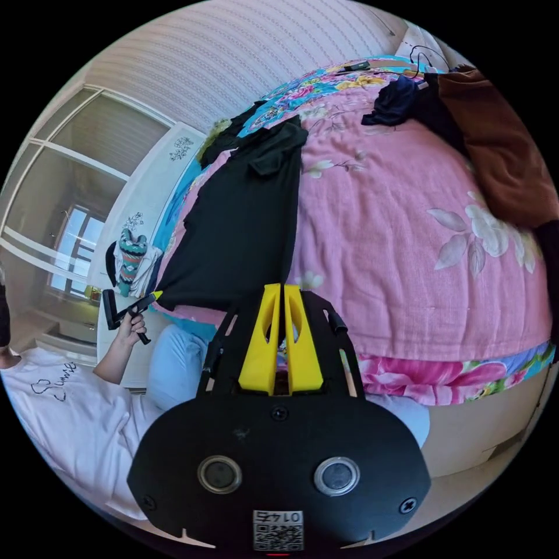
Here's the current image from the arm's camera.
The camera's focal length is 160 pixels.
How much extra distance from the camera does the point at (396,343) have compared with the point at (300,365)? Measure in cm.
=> roughly 11.8 cm
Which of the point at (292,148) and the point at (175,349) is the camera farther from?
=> the point at (175,349)
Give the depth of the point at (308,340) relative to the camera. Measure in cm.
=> roughly 7.6 cm
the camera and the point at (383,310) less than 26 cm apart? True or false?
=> true
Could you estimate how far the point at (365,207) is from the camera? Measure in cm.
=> roughly 23.6 cm
